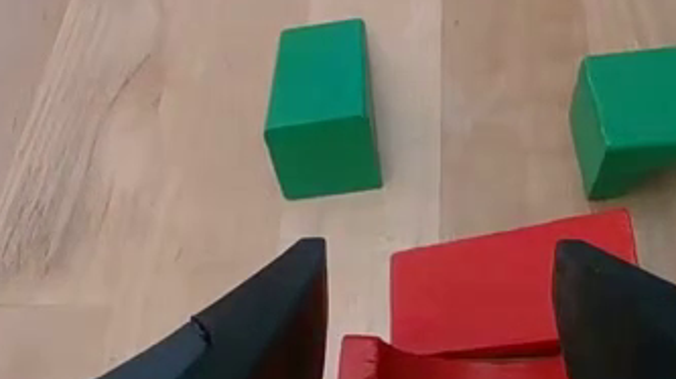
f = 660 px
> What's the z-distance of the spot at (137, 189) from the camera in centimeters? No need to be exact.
The depth is 21 cm.
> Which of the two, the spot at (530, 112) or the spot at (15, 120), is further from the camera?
The spot at (15, 120), it's more distant.
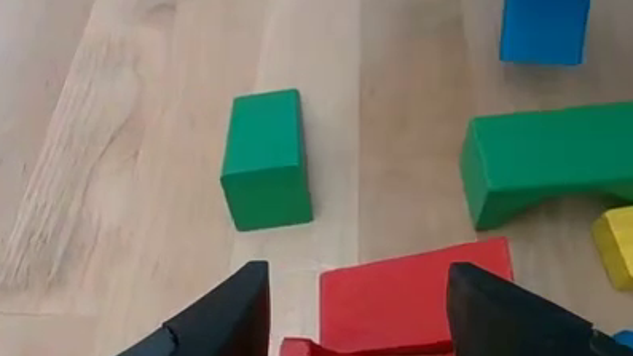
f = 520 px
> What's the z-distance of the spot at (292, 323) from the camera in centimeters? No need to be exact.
The depth is 18 cm.
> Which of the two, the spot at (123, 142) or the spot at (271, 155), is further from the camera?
The spot at (123, 142), it's more distant.
